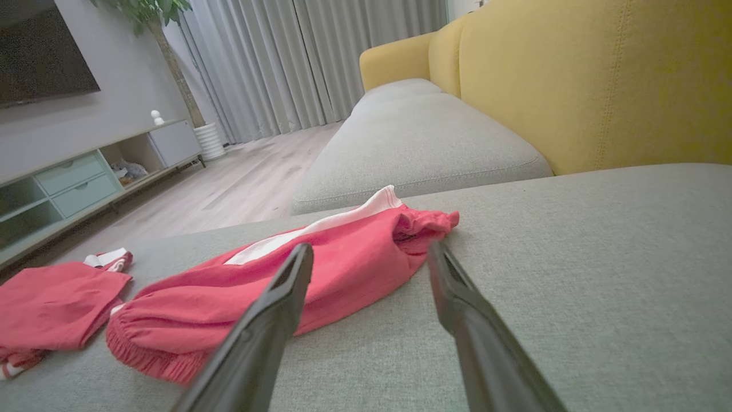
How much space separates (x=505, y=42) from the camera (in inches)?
29.42

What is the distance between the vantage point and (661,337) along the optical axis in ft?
0.515

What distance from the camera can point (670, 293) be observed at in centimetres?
17.9

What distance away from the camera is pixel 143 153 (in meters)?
2.346

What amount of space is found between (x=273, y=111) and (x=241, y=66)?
0.612 metres

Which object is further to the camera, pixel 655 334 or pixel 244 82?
pixel 244 82

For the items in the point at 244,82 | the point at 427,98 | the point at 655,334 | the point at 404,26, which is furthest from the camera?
the point at 244,82

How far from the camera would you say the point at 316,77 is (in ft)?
11.076

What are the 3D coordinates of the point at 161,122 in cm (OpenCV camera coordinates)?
(-194.9, -101.4, 263.2)

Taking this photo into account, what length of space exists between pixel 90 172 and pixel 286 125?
2265mm

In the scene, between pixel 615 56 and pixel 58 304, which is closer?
pixel 58 304

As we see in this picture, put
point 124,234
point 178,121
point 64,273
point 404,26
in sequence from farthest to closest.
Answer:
point 404,26 > point 178,121 > point 124,234 > point 64,273

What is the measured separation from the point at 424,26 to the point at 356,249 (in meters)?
3.662

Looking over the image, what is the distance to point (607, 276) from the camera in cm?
20.2

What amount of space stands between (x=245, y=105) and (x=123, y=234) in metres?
2.486

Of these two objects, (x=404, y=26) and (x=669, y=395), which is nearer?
(x=669, y=395)

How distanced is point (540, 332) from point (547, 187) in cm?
23.5

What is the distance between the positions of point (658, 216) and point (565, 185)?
103 millimetres

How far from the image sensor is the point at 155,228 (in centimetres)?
165.1

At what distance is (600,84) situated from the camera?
16.72 inches

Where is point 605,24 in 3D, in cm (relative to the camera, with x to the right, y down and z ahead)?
(35.0, -30.1, 39.2)

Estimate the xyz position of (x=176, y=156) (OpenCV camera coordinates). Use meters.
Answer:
(-1.718, -0.661, 2.527)

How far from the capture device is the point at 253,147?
3236 millimetres
